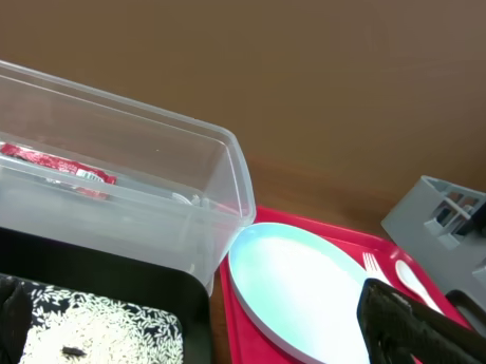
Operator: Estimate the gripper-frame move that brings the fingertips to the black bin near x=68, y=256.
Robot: left by 99 mm / down by 103 mm / forward by 141 mm
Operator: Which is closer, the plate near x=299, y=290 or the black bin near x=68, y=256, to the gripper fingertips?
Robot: the black bin
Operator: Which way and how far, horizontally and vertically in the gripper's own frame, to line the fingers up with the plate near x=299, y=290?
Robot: right by 111 mm / down by 199 mm
